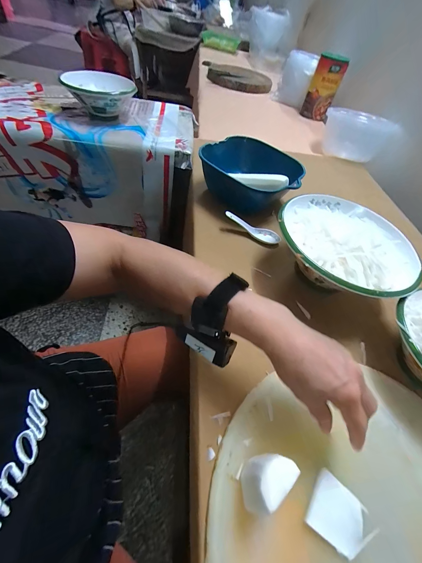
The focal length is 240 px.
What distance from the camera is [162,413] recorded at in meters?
0.884

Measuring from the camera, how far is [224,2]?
5.542 ft

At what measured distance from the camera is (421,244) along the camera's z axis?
60.8 cm

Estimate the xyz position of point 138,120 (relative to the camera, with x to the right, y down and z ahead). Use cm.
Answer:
(-22.1, -48.9, 72.9)

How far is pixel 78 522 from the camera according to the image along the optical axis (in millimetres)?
327

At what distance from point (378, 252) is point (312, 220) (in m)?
0.113

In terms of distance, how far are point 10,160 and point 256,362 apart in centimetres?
77.7

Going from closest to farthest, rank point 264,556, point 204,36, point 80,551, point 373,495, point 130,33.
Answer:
point 264,556 → point 373,495 → point 80,551 → point 204,36 → point 130,33

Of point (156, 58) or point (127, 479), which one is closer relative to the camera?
point (127, 479)

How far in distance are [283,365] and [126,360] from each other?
33.5 centimetres

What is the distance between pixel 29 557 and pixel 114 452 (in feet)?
0.421

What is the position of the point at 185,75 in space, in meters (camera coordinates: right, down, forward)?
(-0.210, -1.686, 1.965)

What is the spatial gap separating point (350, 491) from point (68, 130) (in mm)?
873

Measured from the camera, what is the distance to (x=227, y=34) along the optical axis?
5.166 ft

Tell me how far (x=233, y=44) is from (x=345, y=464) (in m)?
2.188

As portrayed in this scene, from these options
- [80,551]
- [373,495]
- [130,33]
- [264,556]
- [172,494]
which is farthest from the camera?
[130,33]

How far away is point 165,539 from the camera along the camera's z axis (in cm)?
68.6

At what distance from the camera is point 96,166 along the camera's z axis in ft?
2.081

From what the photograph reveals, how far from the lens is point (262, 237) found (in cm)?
50.4

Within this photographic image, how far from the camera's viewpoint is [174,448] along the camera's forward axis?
2.717ft

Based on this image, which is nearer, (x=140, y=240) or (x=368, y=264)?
(x=140, y=240)

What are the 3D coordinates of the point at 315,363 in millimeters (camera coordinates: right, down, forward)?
(95, 75, 219)
